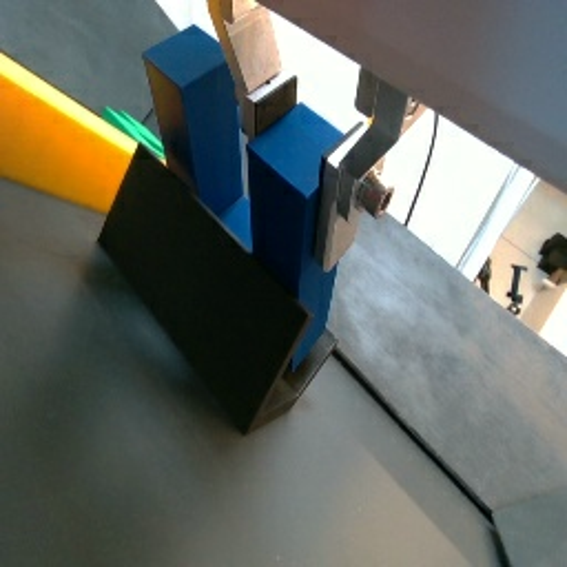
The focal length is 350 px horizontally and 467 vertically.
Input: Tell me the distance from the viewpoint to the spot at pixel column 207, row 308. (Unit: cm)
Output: The depth is 16.2 centimetres.
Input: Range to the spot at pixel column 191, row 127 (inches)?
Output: Maybe 6.2 inches.
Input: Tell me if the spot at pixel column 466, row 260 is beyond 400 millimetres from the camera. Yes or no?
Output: Yes
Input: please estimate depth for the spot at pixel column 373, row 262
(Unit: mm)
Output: About 437 millimetres from the camera.
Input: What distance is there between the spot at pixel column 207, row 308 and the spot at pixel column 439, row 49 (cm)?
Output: 12.3 centimetres or so.
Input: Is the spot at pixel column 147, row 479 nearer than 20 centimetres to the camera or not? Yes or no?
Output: Yes
